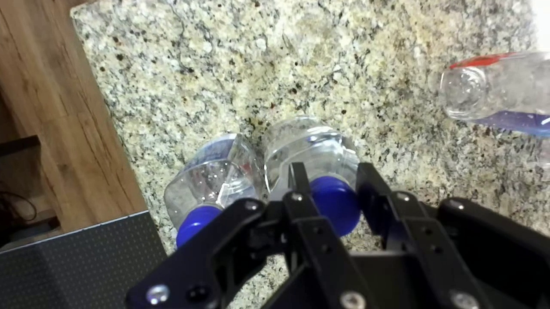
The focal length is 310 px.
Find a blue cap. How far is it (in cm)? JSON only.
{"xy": [333, 194], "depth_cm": 15.9}
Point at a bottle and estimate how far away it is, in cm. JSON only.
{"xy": [218, 179], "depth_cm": 22.7}
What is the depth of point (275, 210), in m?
0.126
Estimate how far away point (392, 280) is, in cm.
8.5
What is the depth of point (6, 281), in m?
1.285
